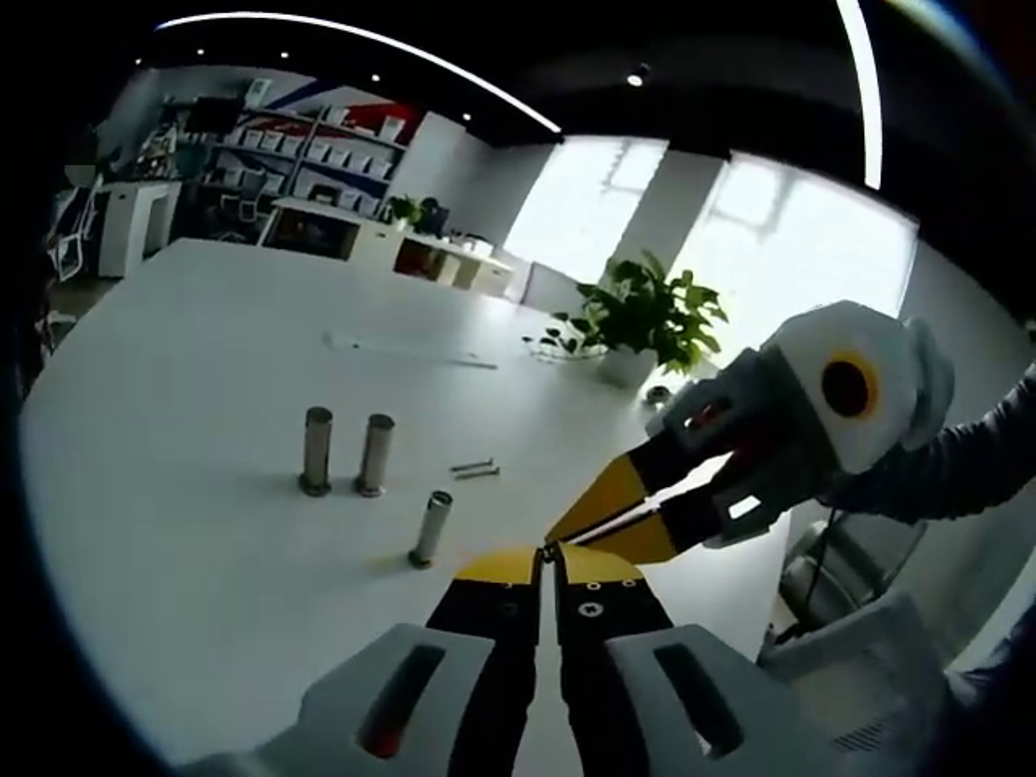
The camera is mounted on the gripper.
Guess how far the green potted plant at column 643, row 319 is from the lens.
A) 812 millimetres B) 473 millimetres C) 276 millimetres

A)

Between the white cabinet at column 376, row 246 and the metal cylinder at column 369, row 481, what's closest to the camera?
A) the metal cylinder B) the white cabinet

A)

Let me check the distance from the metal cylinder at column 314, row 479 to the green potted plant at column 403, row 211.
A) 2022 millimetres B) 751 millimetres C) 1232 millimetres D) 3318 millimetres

D)

